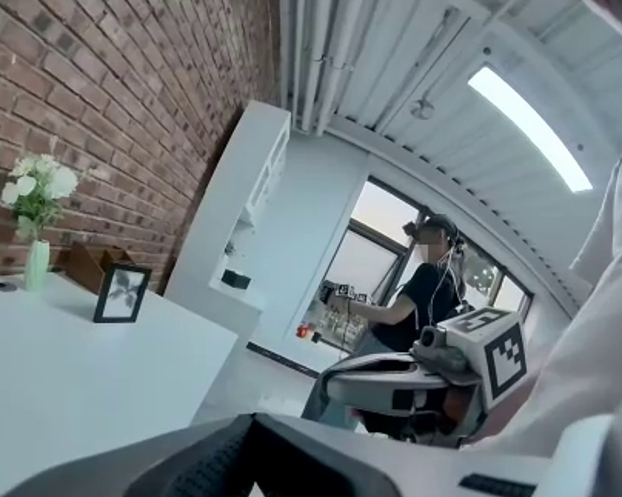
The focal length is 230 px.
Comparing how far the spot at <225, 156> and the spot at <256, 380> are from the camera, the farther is the spot at <256, 380>.
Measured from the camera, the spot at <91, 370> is 9.2 inches away.
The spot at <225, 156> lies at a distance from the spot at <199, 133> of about 9.6 inches.
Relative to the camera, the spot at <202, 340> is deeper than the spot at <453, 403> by 15.9 inches.
